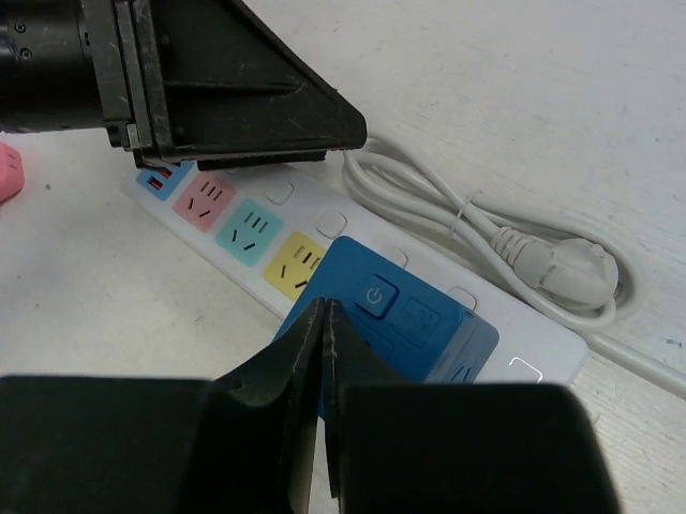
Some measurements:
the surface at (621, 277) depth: 196 mm.
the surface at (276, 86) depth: 157 mm.
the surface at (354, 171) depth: 247 mm.
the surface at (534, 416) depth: 32 mm.
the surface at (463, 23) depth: 294 mm.
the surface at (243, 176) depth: 263 mm.
